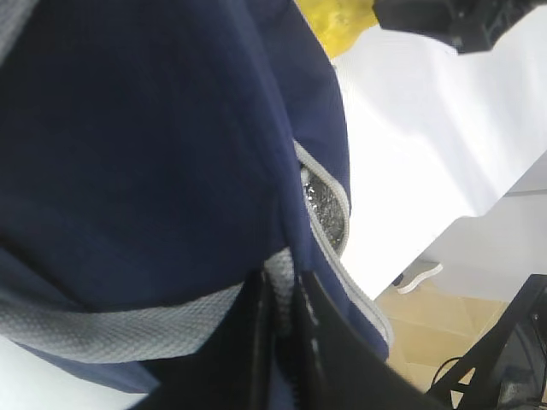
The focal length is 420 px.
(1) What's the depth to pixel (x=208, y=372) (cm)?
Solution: 7.0 cm
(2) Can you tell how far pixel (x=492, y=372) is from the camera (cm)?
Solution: 57.3 cm
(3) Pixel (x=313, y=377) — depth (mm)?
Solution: 69 mm
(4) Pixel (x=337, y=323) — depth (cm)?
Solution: 8.8 cm
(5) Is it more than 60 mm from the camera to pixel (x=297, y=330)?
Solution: yes
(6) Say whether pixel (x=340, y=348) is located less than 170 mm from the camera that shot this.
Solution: yes
